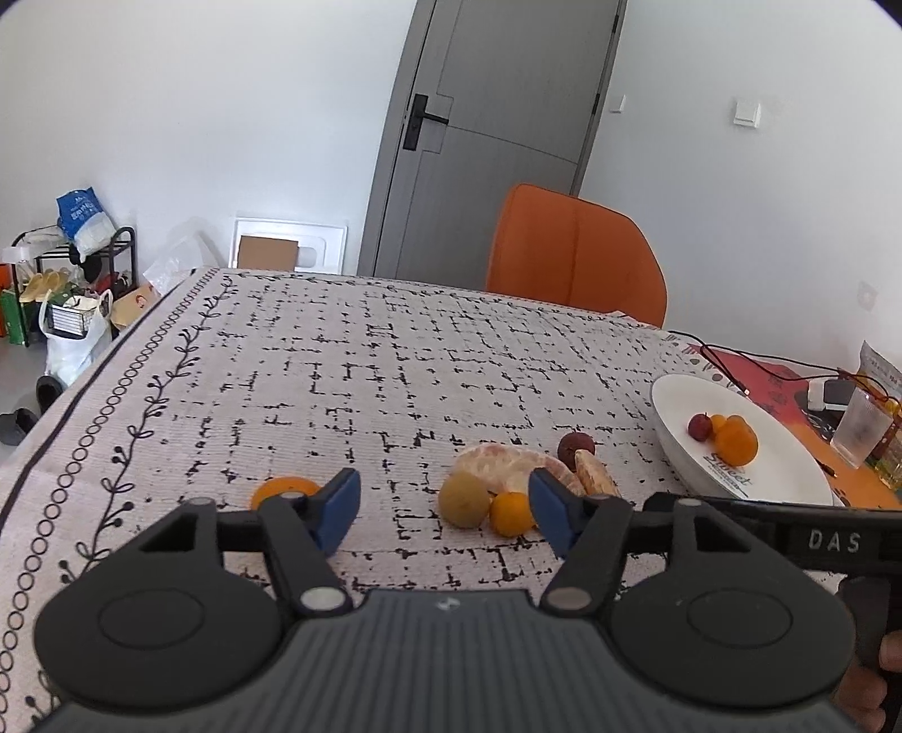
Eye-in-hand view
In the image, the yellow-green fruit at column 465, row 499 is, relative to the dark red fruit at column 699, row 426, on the left.
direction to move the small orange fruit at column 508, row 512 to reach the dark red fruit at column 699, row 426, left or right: right
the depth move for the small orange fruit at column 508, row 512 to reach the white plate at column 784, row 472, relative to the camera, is farther
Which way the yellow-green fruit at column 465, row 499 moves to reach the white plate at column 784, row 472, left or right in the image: right.
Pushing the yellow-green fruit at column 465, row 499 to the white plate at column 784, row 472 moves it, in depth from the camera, farther
